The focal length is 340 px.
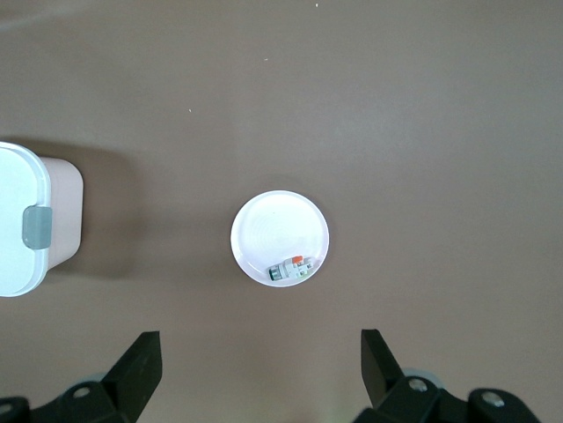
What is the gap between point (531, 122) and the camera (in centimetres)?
61.7

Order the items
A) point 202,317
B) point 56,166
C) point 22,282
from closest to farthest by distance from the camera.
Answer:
point 22,282 < point 56,166 < point 202,317

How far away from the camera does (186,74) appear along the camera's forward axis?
24.51 inches

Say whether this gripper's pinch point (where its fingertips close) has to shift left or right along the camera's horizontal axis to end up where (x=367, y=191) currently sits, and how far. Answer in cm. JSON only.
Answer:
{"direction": "right", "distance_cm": 16.9}

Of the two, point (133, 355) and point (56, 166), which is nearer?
point (133, 355)

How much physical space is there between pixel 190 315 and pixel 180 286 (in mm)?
61

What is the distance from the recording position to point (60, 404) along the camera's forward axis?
99 millimetres

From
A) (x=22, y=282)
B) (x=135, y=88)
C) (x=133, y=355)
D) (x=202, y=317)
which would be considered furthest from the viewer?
(x=202, y=317)

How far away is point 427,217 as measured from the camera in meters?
0.646

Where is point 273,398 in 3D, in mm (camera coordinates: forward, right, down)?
(703, -21, 386)

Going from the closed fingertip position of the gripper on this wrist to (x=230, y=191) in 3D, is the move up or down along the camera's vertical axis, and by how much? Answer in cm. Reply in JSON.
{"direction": "up", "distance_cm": 10.0}

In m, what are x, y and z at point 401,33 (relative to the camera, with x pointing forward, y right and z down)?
(0.603, 0.211, -0.321)

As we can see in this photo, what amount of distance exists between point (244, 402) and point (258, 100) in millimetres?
608

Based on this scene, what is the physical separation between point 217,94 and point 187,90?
5.6cm

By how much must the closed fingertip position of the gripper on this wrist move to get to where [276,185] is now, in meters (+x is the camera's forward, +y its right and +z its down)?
(0.482, -0.002, -0.112)

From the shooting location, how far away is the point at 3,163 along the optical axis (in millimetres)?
493

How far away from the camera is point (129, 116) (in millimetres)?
636

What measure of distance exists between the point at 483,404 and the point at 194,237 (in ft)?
2.012

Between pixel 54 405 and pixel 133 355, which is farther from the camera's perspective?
pixel 133 355

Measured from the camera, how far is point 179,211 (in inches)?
25.86

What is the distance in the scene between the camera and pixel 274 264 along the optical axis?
2.159ft

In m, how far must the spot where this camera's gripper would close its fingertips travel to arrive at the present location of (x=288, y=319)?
0.538

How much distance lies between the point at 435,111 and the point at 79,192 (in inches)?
26.65

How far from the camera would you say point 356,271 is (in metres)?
0.663

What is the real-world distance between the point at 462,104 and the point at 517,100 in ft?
0.327

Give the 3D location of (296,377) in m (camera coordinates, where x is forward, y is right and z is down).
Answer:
(0.696, 0.026, 0.338)

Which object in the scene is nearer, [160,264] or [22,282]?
[22,282]
